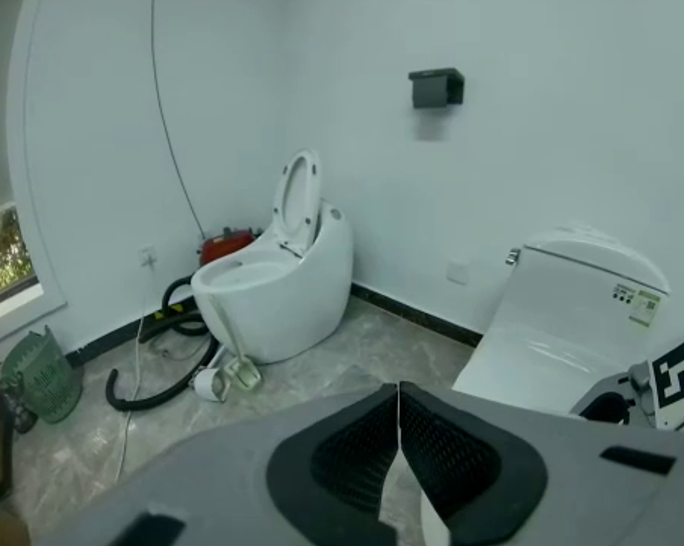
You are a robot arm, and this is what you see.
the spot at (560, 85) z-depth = 36.8 centimetres
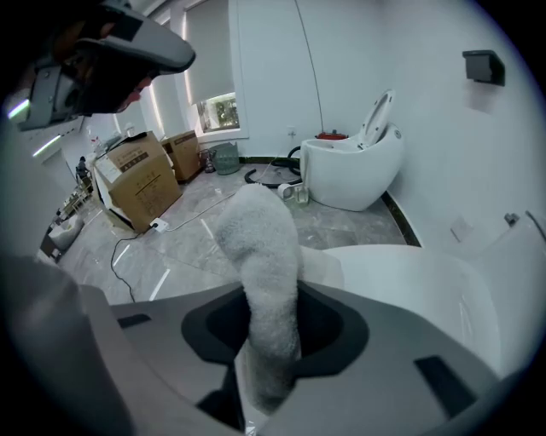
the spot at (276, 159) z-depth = 132.1 centimetres
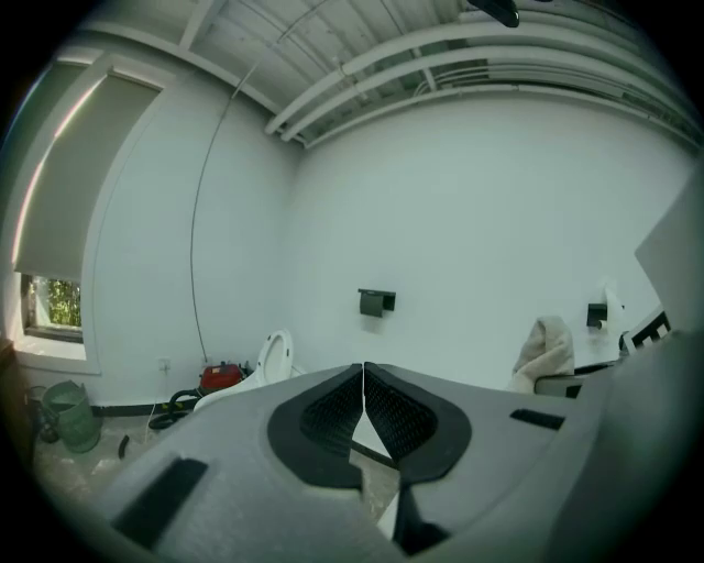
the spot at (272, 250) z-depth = 141.0 centimetres
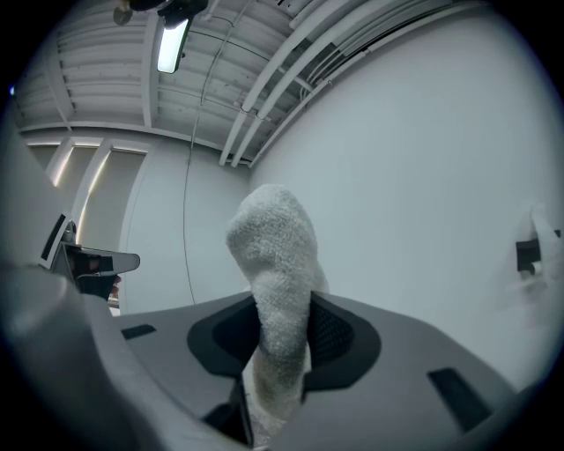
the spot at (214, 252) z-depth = 148.9 centimetres
